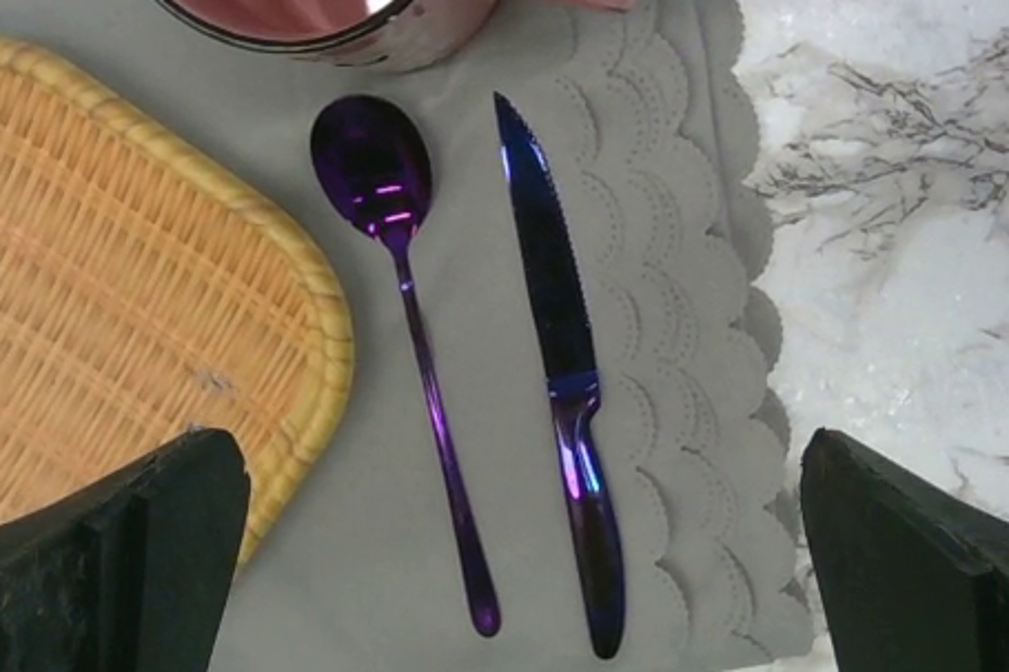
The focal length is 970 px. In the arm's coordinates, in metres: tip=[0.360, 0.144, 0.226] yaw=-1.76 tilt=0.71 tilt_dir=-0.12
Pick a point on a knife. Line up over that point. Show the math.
Knife: at (551, 269)
Going straight down, the gripper lands at: (575, 287)
Offset right in the image: about -0.008 m
Offset up in the image: about 0.007 m
Image right, in the arm's axes = (cos(yaw), sin(yaw)) = (cos(-1.76), sin(-1.76)) = (-0.188, -0.982)
Image up, in the arm's axes = (-sin(yaw), cos(yaw)) = (0.982, -0.188)
Move = offset right * image right + offset up * image up = -0.008 * (-0.188, -0.982) + 0.007 * (0.982, -0.188) = (0.008, 0.007) m
New position = tip + move = (0.360, 0.144) + (0.008, 0.007) = (0.368, 0.151) m
Distance to move = sqrt(0.008^2 + 0.007^2) = 0.011 m
Lined up before moving (within 0.02 m)? 0.011 < 0.02, so yes
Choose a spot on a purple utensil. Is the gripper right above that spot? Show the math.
Purple utensil: at (369, 145)
Going straight down, the gripper lands at: (575, 287)
Offset right in the image: about -0.067 m
Offset up in the image: about 0.050 m
Image right, in the arm's axes = (cos(yaw), sin(yaw)) = (cos(-1.76), sin(-1.76)) = (-0.188, -0.982)
Image up, in the arm's axes = (-sin(yaw), cos(yaw)) = (0.982, -0.188)
Move = offset right * image right + offset up * image up = -0.067 * (-0.188, -0.982) + 0.050 * (0.982, -0.188) = (0.062, 0.056) m
New position = tip + move = (0.360, 0.144) + (0.062, 0.056) = (0.422, 0.200) m
Distance to move = sqrt(0.062^2 + 0.056^2) = 0.084 m
Lined up (within 0.02 m)? 0.084 >= 0.02, so no
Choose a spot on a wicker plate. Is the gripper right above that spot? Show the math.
Wicker plate: at (34, 296)
Going straight down, the gripper lands at: (575, 287)
Offset right in the image: about -0.198 m
Offset up in the image: about -0.001 m
Image right, in the arm's axes = (cos(yaw), sin(yaw)) = (cos(-1.76), sin(-1.76)) = (-0.188, -0.982)
Image up, in the arm's axes = (-sin(yaw), cos(yaw)) = (0.982, -0.188)
Move = offset right * image right + offset up * image up = -0.198 * (-0.188, -0.982) + (-0.001) * (0.982, -0.188) = (0.036, 0.195) m
New position = tip + move = (0.360, 0.144) + (0.036, 0.195) = (0.396, 0.339) m
Distance to move = sqrt(0.036^2 + 0.195^2) = 0.198 m
Lined up (within 0.02 m)? 0.198 >= 0.02, so no
